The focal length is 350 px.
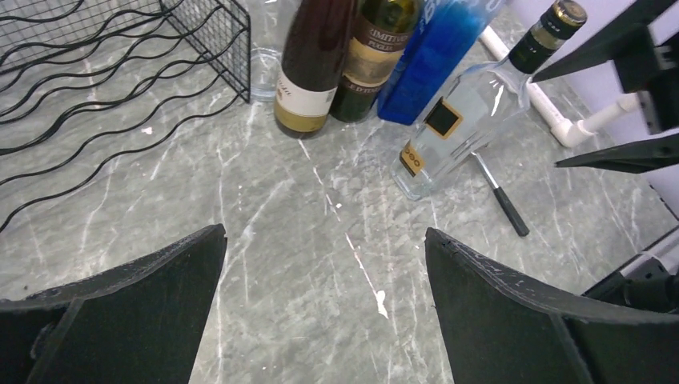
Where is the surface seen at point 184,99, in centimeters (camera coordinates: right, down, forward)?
(-20.7, -12.7, 46.2)

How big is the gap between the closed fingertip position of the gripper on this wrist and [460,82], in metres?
0.270

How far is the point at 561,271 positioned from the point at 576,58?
325 mm

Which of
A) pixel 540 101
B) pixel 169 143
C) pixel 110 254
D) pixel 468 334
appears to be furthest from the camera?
pixel 540 101

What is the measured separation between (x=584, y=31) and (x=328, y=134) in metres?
0.614

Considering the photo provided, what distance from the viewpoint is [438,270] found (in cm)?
12.9

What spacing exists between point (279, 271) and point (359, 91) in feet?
0.815

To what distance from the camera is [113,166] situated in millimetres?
403

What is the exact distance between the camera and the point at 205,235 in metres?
0.129

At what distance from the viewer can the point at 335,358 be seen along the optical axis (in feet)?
1.248

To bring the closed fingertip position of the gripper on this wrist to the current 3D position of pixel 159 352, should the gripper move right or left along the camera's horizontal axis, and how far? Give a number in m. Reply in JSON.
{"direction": "left", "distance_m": 0.044}

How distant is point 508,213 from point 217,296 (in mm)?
422

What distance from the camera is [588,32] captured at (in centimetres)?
70.1

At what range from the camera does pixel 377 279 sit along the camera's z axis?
0.430 m

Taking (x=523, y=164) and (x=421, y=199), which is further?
(x=523, y=164)

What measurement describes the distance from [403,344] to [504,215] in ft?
0.837

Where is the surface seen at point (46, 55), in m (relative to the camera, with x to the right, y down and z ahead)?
(-0.372, -0.177, 0.435)

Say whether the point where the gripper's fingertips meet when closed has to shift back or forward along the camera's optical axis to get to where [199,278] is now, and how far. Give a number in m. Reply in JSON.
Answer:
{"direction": "back", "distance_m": 0.027}

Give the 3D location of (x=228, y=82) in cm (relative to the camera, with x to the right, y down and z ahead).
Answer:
(-15.6, -15.9, 49.0)

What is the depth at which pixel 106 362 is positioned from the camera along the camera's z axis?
74 mm

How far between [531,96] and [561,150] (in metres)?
0.113

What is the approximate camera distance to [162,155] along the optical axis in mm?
423

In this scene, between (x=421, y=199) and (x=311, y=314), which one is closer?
(x=311, y=314)

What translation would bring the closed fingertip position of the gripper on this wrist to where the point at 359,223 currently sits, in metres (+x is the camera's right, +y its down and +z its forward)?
(0.034, 0.021, 0.306)

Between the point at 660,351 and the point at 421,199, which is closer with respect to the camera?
the point at 660,351

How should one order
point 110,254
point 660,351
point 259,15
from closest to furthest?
1. point 660,351
2. point 110,254
3. point 259,15

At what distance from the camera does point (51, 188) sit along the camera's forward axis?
14.76 inches
